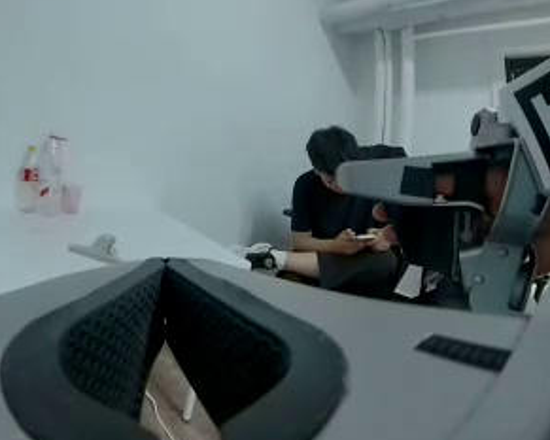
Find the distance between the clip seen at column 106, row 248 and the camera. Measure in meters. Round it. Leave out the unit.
0.68
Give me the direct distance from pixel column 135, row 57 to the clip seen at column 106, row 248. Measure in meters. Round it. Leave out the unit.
0.77
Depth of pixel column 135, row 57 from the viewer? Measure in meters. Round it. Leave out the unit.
0.91
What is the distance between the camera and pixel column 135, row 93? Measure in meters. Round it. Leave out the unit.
0.96
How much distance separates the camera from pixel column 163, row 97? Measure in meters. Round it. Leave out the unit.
1.06
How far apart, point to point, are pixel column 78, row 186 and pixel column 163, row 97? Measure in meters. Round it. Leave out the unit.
0.52
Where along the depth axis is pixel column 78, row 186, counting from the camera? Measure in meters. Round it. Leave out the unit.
0.91
